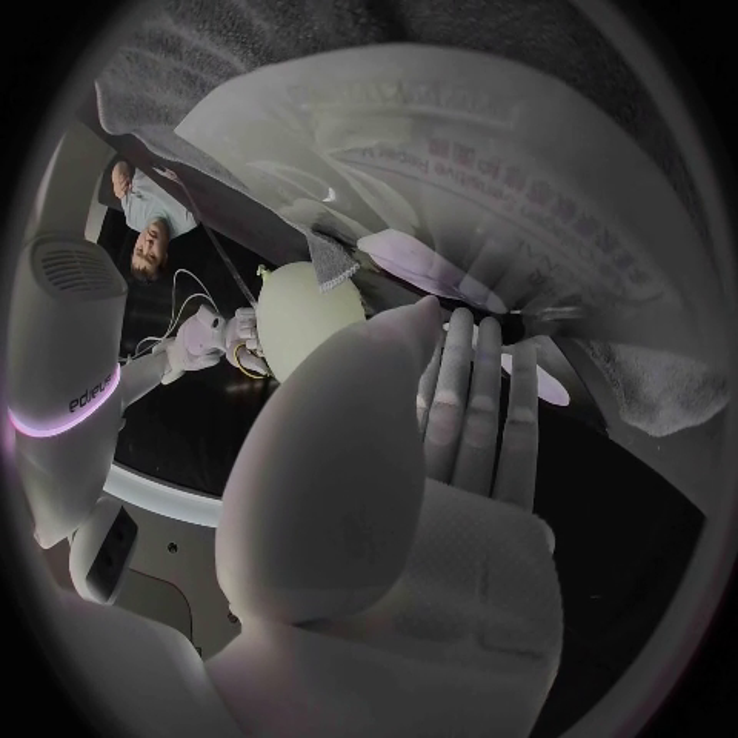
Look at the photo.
Question: Say the depth of point (226, 402).
1. 117.9 centimeters
2. 192.0 centimeters
3. 72.4 centimeters
4. 44.5 centimeters
Answer: 1

Question: How far away does point (246, 359) sit from the point where this was shot?
1. 18.0 centimeters
2. 8.5 centimeters
3. 4.0 centimeters
4. 38.0 centimeters
Answer: 4

Question: please estimate depth for point (269, 222)
1. 23.0 centimeters
2. 42.2 centimeters
3. 142.4 centimeters
4. 77.6 centimeters
Answer: 1

Question: the depth at point (257, 239)?
1. 16.9 centimeters
2. 35.6 centimeters
Answer: 2

Question: distance from camera to point (220, 462)?
1. 121.6 centimeters
2. 244.6 centimeters
3. 60.4 centimeters
Answer: 1

Question: Could you check if point (196, 497) is closer to the camera than 60 centimeters?
1. Yes
2. No
Answer: 2

Question: From the camera, how far is point (197, 377)?
1. 49.4 centimeters
2. 101.9 centimeters
Answer: 2

